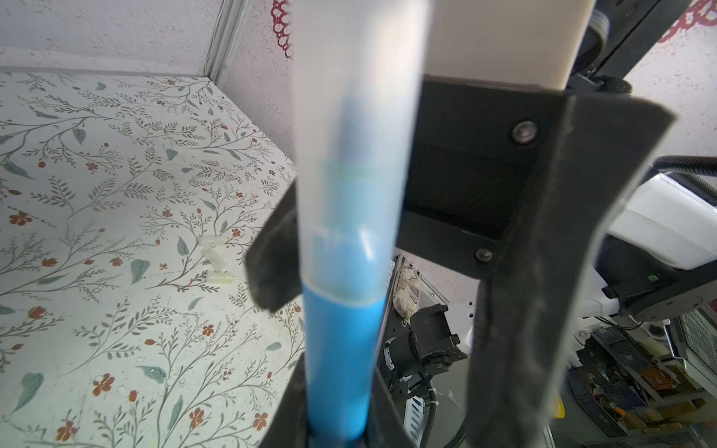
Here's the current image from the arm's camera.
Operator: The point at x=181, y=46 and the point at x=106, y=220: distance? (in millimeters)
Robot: 480
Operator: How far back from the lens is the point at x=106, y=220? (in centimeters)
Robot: 32.4
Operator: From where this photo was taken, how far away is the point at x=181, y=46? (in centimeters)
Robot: 59.6
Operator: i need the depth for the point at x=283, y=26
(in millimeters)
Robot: 624
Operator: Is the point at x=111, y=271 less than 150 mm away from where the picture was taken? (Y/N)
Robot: N.
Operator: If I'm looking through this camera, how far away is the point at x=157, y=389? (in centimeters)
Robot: 26.0
